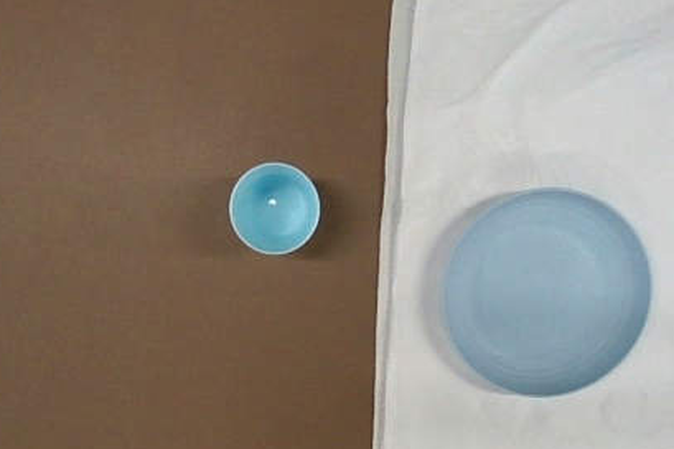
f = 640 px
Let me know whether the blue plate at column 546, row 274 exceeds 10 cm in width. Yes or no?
Yes.

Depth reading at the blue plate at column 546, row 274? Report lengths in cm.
61.1

